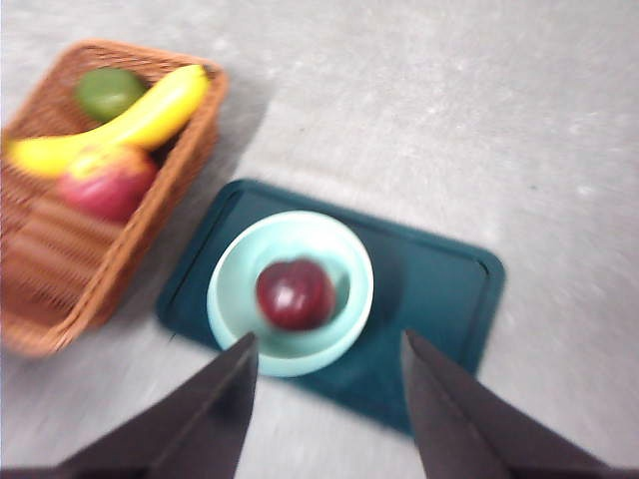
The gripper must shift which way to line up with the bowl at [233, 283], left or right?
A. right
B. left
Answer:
B
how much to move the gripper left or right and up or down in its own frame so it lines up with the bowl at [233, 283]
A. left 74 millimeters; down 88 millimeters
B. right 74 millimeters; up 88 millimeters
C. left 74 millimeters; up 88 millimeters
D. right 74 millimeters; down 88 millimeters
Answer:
A
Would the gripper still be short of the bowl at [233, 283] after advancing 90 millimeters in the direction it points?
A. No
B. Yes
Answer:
B
